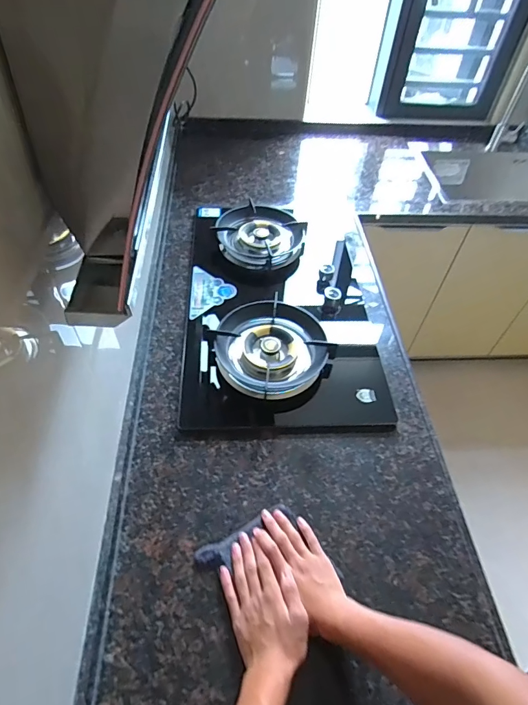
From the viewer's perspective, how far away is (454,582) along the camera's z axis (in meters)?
0.649

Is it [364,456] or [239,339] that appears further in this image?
[239,339]

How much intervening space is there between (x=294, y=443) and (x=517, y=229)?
106.4cm

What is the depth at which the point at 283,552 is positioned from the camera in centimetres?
63.9

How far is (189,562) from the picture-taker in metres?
0.649

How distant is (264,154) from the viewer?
143.9 centimetres

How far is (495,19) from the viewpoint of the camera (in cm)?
138.9

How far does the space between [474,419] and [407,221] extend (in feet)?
3.383

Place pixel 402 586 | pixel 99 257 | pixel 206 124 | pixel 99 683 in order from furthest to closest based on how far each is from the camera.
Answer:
pixel 206 124 → pixel 402 586 → pixel 99 683 → pixel 99 257

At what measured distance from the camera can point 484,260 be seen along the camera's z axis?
4.881 ft

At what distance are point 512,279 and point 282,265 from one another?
94.5cm

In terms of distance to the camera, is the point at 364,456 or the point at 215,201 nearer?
the point at 364,456

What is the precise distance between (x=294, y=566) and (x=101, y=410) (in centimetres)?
50.3

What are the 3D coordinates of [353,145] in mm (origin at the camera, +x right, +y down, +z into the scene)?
(346, -799, 1608)

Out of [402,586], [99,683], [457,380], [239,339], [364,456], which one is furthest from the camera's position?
[457,380]

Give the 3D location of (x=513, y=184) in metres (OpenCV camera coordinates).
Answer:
(0.930, -0.626, 1.551)

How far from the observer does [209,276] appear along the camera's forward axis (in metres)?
1.030

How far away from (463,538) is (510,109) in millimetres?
1441

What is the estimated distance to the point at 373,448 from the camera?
787 millimetres

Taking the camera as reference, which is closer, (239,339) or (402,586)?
(402,586)

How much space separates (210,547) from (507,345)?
1.681 meters

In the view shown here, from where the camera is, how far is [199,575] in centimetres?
63.8

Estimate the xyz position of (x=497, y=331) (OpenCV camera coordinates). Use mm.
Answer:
(954, -86, 1697)
